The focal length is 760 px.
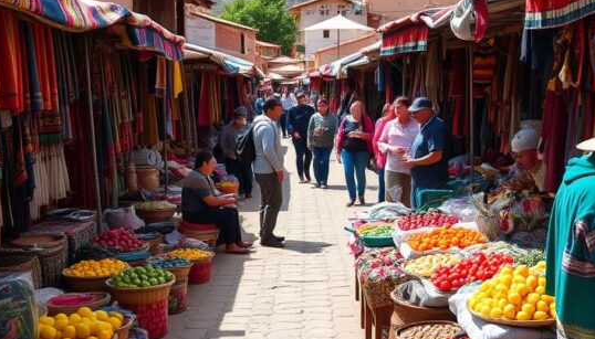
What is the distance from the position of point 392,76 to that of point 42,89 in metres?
8.75

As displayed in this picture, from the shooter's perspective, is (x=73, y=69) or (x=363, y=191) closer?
(x=73, y=69)

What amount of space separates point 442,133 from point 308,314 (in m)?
2.79

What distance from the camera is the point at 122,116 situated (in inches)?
403

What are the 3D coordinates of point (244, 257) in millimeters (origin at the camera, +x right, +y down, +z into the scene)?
(-669, 1141, 10013)

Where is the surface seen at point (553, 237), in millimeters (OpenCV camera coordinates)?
(1423, 382, 4160)

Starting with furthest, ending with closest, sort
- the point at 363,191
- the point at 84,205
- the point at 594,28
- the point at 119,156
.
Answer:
the point at 363,191
the point at 119,156
the point at 84,205
the point at 594,28

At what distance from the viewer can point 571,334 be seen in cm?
399

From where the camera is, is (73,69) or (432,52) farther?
(432,52)

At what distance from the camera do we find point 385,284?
19.5ft

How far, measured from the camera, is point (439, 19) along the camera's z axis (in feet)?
26.9

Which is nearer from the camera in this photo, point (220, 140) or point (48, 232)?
point (48, 232)

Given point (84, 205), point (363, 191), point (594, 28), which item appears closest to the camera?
point (594, 28)

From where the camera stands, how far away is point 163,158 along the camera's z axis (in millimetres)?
13514

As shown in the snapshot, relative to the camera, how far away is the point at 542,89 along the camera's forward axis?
8.13m

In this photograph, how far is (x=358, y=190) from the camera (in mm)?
13520

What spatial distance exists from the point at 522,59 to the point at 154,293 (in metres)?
3.84

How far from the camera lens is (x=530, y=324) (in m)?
4.42

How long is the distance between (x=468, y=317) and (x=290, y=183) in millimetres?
12404

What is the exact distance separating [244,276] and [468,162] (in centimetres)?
338

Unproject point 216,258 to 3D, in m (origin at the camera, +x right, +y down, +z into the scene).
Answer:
(-1.03, 1.14, 9.94)

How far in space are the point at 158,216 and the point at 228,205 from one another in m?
1.09

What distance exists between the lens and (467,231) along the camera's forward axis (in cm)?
687
